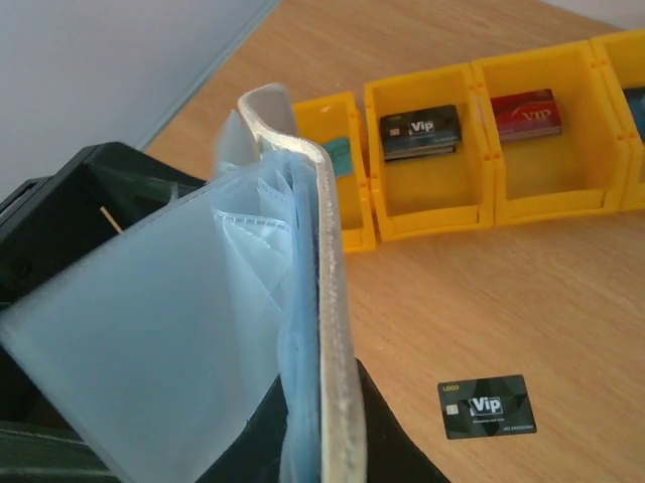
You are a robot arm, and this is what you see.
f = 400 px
Camera-to-pixel (406, 248) range?
46.3 cm

whats closer to the camera pixel (82, 191) or pixel (635, 328)
Pixel (82, 191)

how far is it pixel (291, 410) to pixel (635, 328)
45.2 cm

Please report the distance between the lens and pixel (291, 410).
6.7 cm

Answer this for the image: pixel (532, 95) closer to the camera than pixel (62, 116)? Reply YES or NO.
YES

Quick one: depth of pixel (37, 464)?
9.4 cm

How long would a straight line from pixel (62, 116) to pixel (406, 248) be?
50.3 cm

